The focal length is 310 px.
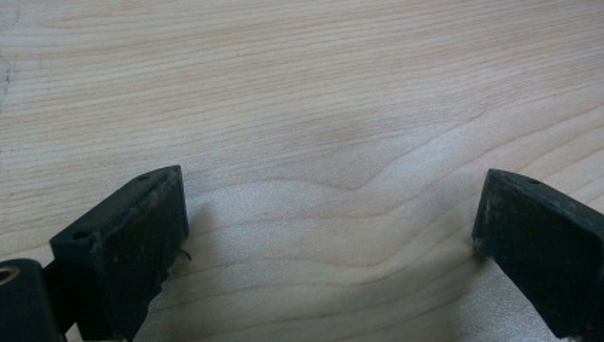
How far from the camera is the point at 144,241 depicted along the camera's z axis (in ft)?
0.223

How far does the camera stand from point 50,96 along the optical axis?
0.405 feet

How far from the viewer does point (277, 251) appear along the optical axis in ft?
0.334

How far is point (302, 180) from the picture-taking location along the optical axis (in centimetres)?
11.1

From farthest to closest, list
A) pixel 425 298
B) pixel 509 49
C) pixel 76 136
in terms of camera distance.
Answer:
pixel 509 49, pixel 76 136, pixel 425 298

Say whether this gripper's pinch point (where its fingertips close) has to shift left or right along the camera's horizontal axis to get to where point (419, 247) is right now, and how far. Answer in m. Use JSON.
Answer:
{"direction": "right", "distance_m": 0.030}

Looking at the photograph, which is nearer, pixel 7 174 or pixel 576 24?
pixel 7 174

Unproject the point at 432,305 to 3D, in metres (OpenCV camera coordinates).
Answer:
(0.041, 0.042, 0.096)

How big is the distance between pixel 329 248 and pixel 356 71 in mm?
75

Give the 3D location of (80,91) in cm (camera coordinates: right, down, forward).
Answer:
(-9.0, -3.2, 12.5)

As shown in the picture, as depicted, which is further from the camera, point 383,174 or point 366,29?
point 366,29

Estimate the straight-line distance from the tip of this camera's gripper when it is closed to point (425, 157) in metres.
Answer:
0.039

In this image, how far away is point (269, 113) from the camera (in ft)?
0.400

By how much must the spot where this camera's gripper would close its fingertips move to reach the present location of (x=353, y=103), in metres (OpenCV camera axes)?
(0.011, -0.035, 0.011)

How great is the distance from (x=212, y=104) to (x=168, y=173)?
50 mm

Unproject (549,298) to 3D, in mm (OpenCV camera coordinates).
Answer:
(54, 28, 67)

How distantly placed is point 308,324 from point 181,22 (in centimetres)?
13.6

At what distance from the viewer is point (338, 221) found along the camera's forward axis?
106 millimetres

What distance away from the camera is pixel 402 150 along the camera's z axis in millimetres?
117

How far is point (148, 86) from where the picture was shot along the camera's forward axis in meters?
0.126

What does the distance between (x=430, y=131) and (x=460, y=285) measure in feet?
0.185

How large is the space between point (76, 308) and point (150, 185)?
0.029m

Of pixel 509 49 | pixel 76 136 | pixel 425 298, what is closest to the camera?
pixel 425 298

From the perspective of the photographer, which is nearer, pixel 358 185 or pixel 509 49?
pixel 358 185

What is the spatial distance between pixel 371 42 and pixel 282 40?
0.039m

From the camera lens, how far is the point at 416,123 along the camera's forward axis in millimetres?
121

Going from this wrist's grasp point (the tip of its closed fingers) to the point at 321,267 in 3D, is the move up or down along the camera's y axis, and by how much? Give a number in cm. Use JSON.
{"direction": "down", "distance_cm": 2.4}
